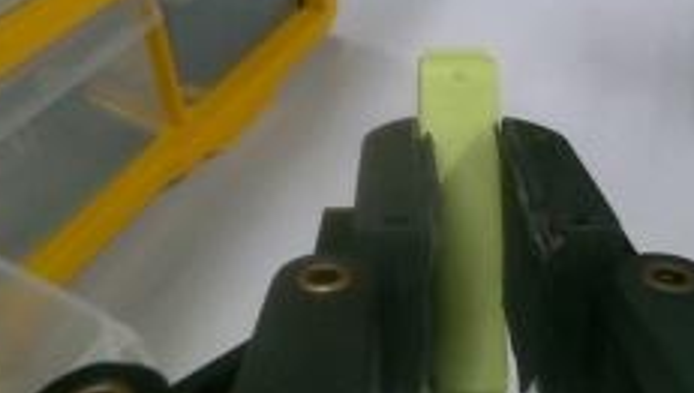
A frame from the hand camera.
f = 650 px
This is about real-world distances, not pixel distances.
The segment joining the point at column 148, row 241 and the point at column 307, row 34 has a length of 15.2 cm.
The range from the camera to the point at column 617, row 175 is 33.1 cm.
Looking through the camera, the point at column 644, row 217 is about 31.2 cm away.
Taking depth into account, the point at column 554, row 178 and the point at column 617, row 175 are 27.3 cm apart.
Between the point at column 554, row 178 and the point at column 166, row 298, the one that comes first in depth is the point at column 554, row 178.
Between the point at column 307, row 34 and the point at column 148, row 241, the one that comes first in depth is the point at column 148, row 241.
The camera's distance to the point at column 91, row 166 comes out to 28.1 cm.
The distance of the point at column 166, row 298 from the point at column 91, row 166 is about 6.4 cm.
